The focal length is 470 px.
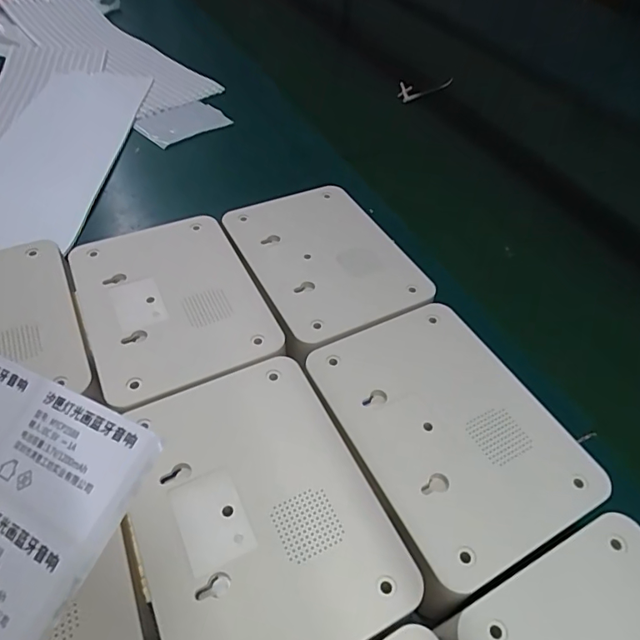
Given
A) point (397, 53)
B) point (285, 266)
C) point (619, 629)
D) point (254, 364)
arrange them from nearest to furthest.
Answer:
point (619, 629) < point (254, 364) < point (285, 266) < point (397, 53)

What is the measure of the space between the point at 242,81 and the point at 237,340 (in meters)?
0.552

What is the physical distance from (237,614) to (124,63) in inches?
25.92

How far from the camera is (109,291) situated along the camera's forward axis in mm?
295

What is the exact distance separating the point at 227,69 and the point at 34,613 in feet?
2.742

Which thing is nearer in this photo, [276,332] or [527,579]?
[527,579]

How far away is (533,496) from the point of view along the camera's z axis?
22.4 centimetres

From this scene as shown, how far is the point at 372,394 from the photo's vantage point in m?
0.257

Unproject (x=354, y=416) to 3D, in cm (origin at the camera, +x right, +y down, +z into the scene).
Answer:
(1.8, 5.0, 24.7)

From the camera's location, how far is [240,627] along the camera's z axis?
18.7 centimetres

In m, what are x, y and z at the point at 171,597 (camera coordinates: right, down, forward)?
(-0.060, 0.111, 0.190)

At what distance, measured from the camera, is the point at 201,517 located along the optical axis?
21.1cm

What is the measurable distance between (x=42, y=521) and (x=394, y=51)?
2.409ft

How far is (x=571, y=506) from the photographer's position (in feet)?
0.728

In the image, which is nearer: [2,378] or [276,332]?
[2,378]

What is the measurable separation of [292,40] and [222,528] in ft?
2.740

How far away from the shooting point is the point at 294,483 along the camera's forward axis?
22.3 centimetres

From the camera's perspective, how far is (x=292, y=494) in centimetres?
21.9

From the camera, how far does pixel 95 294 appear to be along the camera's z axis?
295mm

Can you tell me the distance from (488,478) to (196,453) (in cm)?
14.2

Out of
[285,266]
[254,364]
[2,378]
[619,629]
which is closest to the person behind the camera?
[2,378]

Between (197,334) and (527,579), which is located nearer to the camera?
(527,579)

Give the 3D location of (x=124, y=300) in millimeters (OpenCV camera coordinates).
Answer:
(-120, -12, 291)
